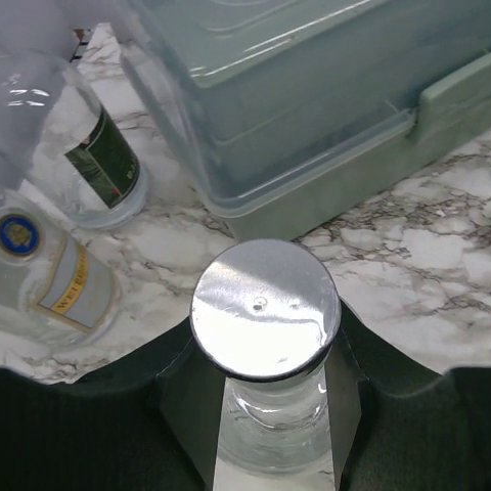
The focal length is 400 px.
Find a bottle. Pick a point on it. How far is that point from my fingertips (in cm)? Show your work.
Where the fingertips would meet: pixel (276, 301), depth ≈ 14.9 cm
Bottle: pixel (33, 107), depth ≈ 29.8 cm
Forward = object depth − fingertip depth = 29.8 − 14.9 = 14.9 cm
Right of the fingertips ≈ -19.0 cm
Down from the fingertips ≈ -12.6 cm
Total distance = √(forward² + right² + down²) = √(14.9² + (-19.0)² + (-12.6)²) = 27.2 cm
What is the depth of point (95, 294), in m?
0.331
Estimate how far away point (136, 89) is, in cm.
34.4
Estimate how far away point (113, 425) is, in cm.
5.2
